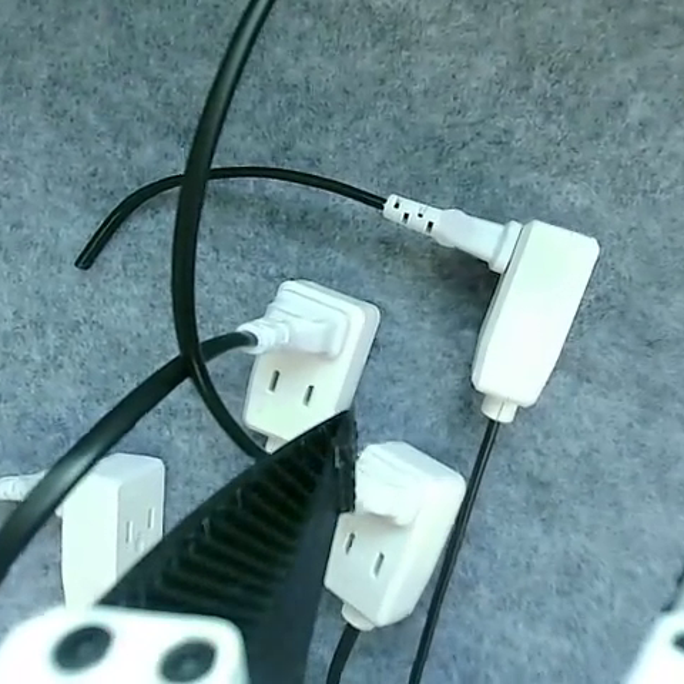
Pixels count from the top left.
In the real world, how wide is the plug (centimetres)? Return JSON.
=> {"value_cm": 2.1}
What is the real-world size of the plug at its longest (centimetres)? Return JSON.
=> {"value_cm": 5.4}
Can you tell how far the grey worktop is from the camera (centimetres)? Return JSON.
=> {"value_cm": 18.2}
